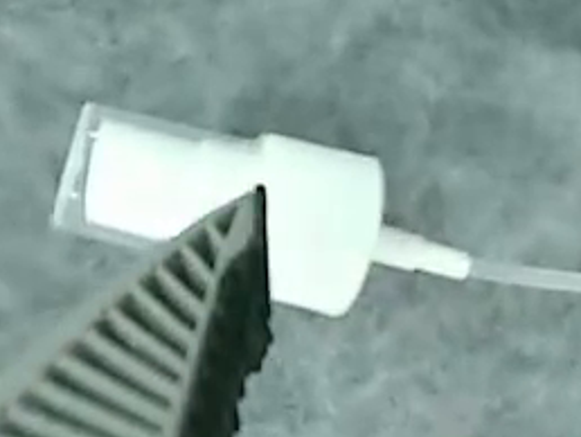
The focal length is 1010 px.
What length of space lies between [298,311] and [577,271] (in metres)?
0.044

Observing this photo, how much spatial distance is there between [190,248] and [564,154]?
0.201 feet

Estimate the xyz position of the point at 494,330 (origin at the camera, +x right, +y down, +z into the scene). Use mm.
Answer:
(32, 18, 161)

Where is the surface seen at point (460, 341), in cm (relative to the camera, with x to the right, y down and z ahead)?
(2.7, 1.9, 16.1)

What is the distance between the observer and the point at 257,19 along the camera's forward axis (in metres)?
0.141

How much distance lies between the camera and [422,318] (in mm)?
160

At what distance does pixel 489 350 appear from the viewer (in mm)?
162

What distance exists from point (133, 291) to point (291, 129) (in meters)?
0.044

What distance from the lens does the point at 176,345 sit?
10.6 centimetres

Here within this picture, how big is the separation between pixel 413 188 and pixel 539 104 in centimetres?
2.2

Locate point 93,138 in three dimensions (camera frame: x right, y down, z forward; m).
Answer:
(-0.028, -0.011, 0.145)

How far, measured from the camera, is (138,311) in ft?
0.364

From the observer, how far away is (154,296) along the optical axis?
0.372ft

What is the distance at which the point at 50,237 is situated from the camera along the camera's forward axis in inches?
6.04

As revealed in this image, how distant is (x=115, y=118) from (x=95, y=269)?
0.080ft

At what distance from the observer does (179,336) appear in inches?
4.22

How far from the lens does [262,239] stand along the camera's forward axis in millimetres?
128
